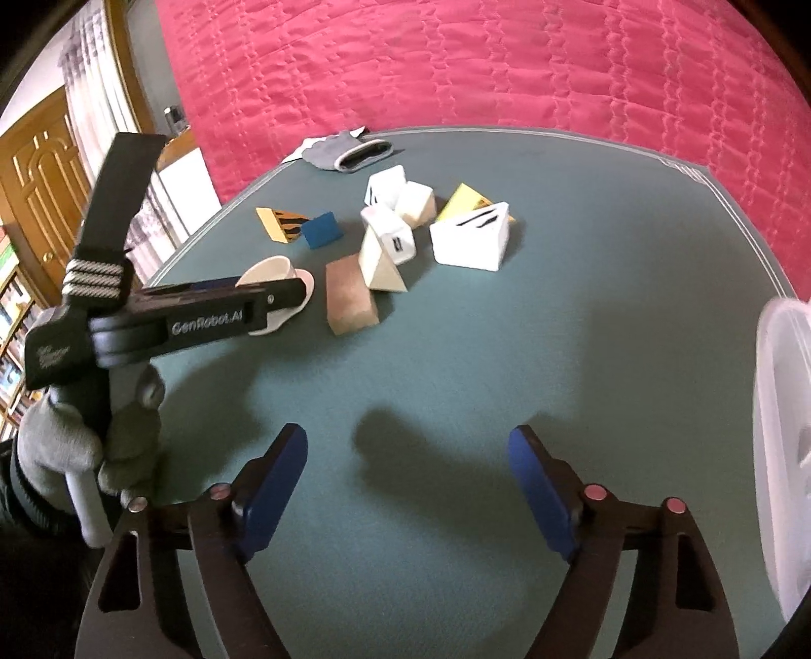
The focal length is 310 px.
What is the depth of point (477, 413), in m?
0.14
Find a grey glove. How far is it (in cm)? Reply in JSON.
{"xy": [328, 152], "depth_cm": 39.7}
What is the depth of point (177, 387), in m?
0.19
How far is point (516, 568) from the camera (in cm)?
9.2
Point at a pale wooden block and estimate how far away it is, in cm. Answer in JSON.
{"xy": [350, 303], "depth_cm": 18.0}
